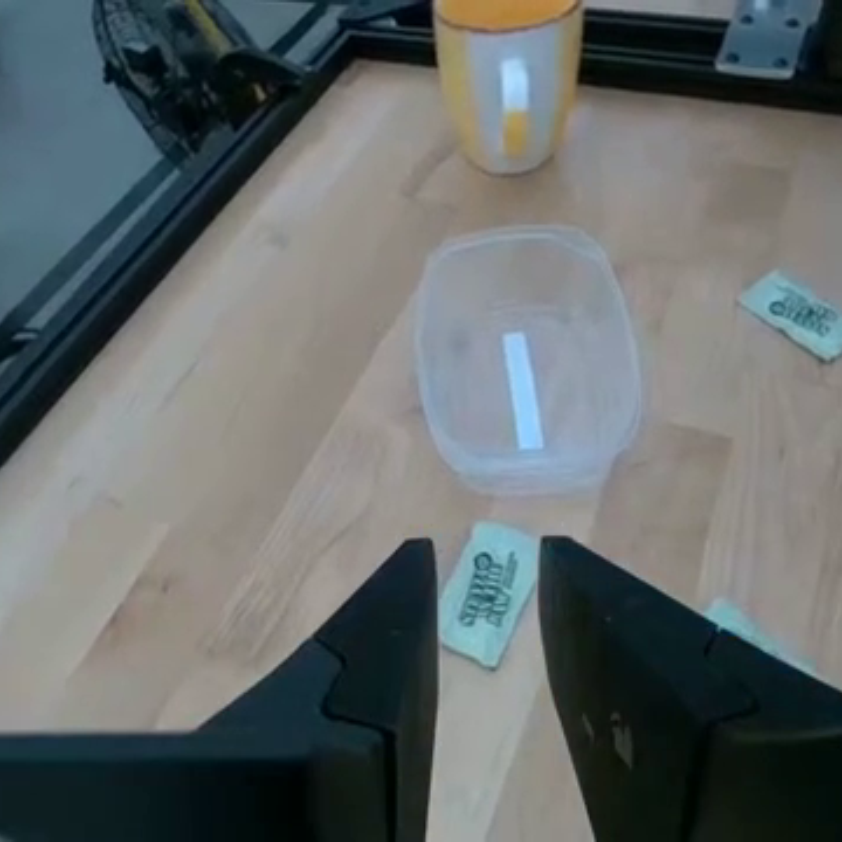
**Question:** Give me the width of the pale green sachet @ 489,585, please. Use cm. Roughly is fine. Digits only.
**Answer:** 3

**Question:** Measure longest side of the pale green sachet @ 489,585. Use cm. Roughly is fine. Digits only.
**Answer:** 6

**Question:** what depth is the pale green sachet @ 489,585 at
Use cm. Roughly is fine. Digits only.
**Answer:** 32

